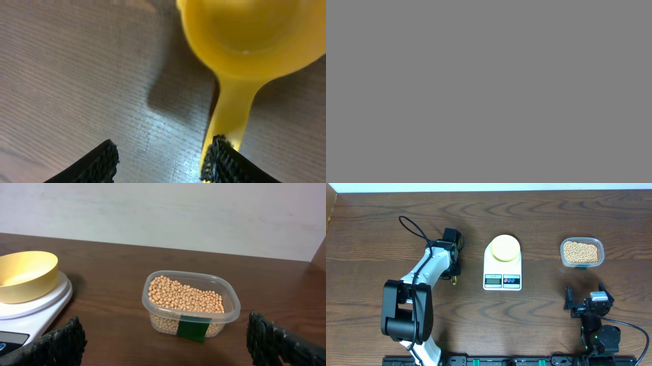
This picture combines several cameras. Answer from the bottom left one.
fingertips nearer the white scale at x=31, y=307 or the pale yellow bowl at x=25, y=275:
white scale
